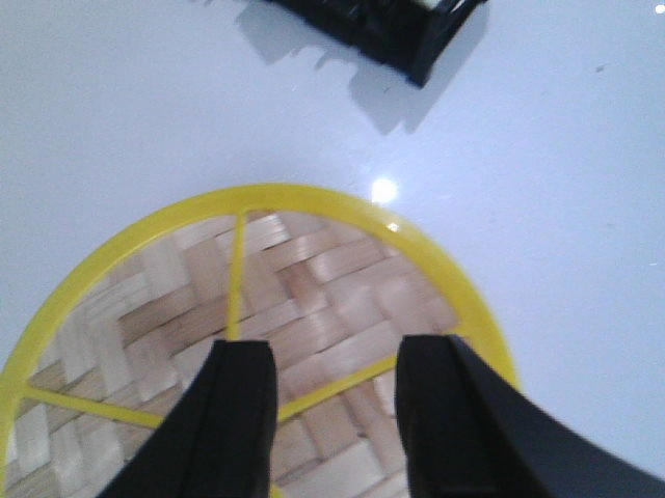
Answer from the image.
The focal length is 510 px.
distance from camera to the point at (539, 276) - 14.4 inches
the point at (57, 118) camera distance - 16.0 inches
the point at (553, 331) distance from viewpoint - 13.8 inches
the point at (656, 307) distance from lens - 14.1 inches
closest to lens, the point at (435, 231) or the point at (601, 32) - the point at (435, 231)
